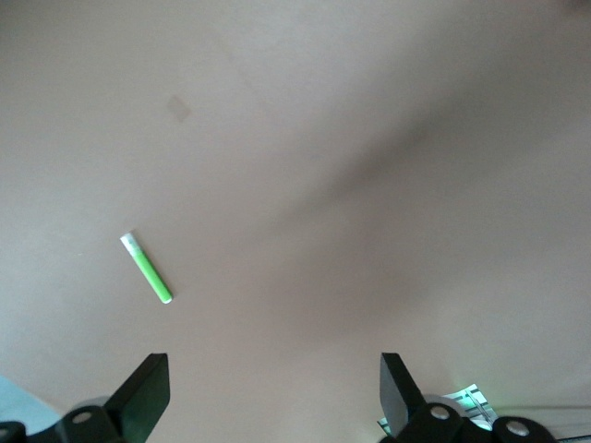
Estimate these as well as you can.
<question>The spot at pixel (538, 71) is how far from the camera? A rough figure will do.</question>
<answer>40 centimetres</answer>
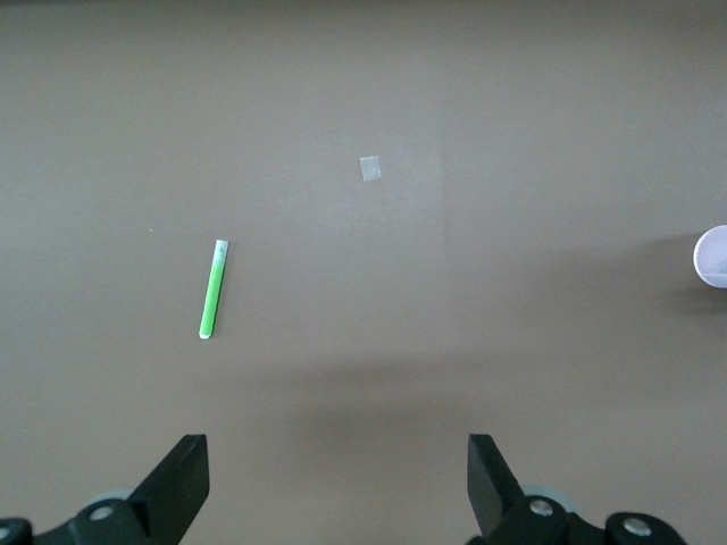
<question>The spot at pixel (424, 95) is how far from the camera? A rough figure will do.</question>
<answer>57 centimetres</answer>
